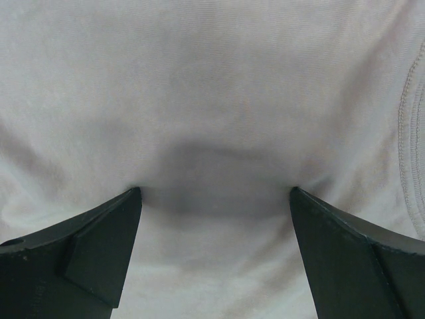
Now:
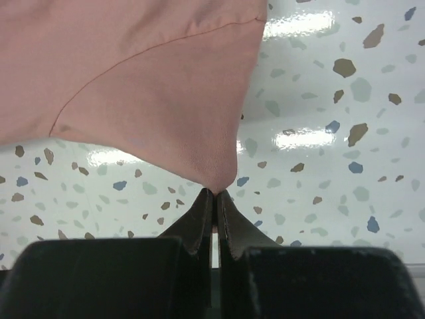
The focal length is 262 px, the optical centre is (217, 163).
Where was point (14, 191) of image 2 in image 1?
out of view
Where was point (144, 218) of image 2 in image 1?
out of view
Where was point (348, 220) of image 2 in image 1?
out of view
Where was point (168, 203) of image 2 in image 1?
out of view
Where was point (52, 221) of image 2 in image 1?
out of view
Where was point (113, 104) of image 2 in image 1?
out of view
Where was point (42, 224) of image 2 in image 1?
out of view
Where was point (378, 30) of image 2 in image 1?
out of view
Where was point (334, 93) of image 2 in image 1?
out of view
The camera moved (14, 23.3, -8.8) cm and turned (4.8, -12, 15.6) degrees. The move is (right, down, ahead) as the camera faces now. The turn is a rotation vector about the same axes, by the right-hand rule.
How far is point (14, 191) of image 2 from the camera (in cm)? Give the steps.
In image 1: out of view, so can't triangulate
Depth ~ 33.9 cm
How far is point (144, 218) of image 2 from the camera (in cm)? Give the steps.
In image 1: out of view, so can't triangulate
Depth ~ 32.7 cm
